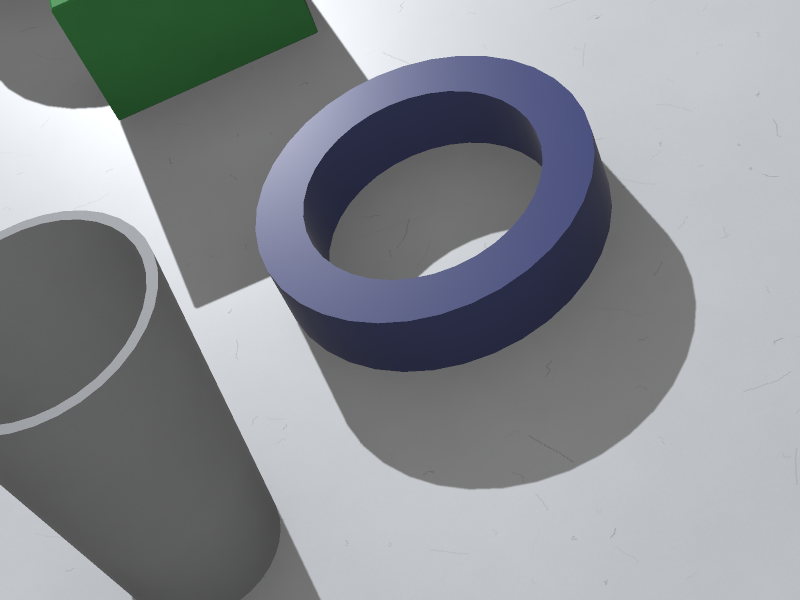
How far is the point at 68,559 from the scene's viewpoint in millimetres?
495

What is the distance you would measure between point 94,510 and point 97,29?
0.226 m

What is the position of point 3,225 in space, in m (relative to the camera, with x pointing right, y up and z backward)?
(-0.140, 0.026, -0.598)

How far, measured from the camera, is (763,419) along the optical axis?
0.451m

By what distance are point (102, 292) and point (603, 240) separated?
15.4cm

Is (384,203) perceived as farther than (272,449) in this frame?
Yes

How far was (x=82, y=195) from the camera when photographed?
1.953 ft

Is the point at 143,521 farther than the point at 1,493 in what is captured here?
No

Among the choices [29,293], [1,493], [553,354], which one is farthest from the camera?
[1,493]

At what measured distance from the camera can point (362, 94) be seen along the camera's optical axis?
546mm

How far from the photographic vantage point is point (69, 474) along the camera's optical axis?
0.399 metres

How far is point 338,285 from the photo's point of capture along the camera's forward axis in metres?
0.496

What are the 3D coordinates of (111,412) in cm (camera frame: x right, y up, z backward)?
(-6.7, -2.6, -39.0)

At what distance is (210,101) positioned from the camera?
0.606 meters

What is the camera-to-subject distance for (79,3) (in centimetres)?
57.5

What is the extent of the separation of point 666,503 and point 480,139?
155 mm

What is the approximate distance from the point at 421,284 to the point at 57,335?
10.5 cm

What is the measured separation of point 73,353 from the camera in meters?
0.453

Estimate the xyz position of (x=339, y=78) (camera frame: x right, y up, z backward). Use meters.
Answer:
(-0.021, 0.078, -0.592)

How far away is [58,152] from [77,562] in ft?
0.592

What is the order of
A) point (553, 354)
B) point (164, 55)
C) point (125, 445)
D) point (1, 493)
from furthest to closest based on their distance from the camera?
point (164, 55) > point (1, 493) > point (553, 354) > point (125, 445)

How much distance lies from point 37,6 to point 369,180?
19.9 centimetres

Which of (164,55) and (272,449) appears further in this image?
(164,55)
